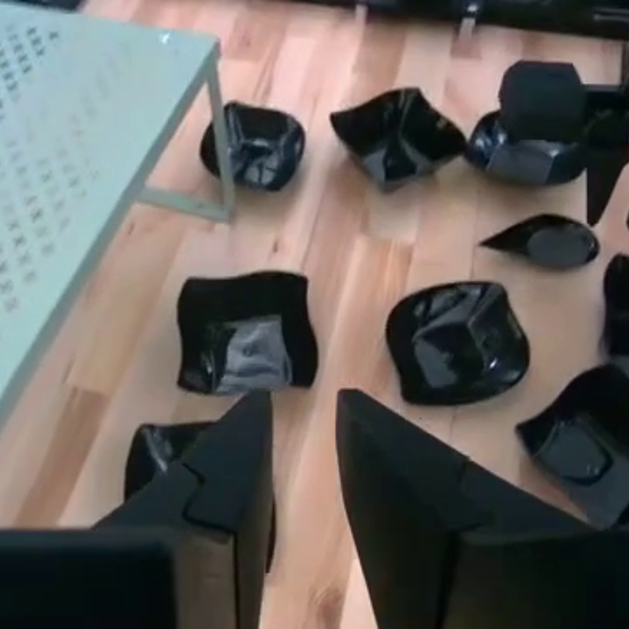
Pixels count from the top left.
The glossy black teardrop-shaped mini plate at pixel <458, 348> lands on which side, right or left, if the image is flipped side-to-side?
(1) right
(2) left
(2) left
If the glossy black teardrop-shaped mini plate at pixel <458, 348> gets towed away from the middle of the image, which side goes last, right or left?
(1) left
(2) right
(1) left
